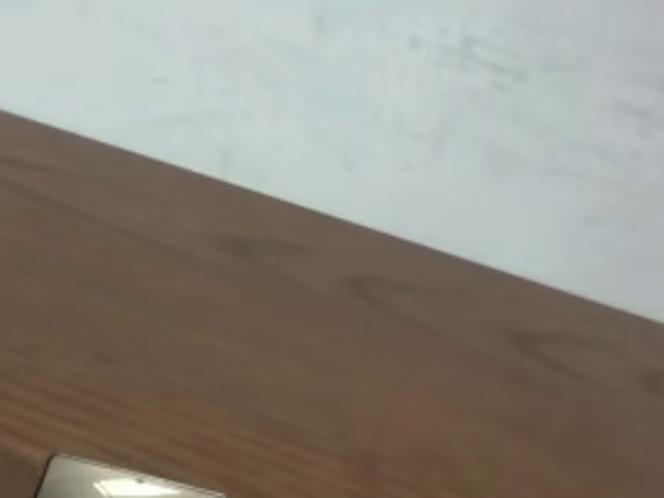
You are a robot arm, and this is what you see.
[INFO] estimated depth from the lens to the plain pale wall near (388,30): 57.3 cm
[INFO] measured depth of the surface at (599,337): 61.1 cm
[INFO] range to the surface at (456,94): 59.5 cm
